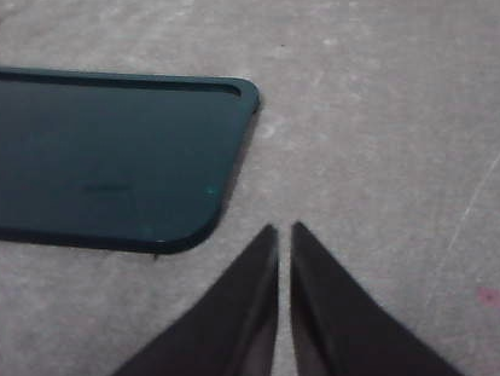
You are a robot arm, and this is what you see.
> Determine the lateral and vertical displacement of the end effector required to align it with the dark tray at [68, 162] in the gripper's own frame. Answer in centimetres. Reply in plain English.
The in-plane displacement from the gripper axis to the dark tray at [68, 162] amounts to 13.1 centimetres left and 7.8 centimetres down.
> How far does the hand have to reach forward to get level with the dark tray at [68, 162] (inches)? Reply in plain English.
Depth-wise, along the approach, the dark tray at [68, 162] lies in front of the fingers by 7.7 inches.
